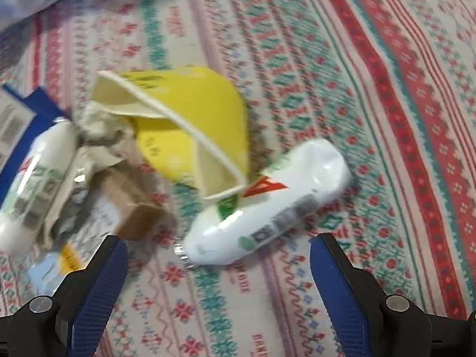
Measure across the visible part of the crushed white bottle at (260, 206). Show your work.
True span ≈ 3.4 cm
Edges: (248, 188), (279, 235)
Span in pixels = √((279 - 248)² + (235 - 188)²) = 56 px
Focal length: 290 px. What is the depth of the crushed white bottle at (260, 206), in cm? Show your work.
Distance from the camera = focal length × true span / span in pixels = 290 × 3.4 / 56 = 17.6 cm
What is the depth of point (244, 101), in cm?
20.9
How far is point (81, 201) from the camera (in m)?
0.20
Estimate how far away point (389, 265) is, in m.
0.16
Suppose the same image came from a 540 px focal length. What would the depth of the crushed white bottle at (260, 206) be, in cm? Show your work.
Distance from the camera = focal length × true span / span in pixels = 540 × 3.4 / 56 = 32.8 cm
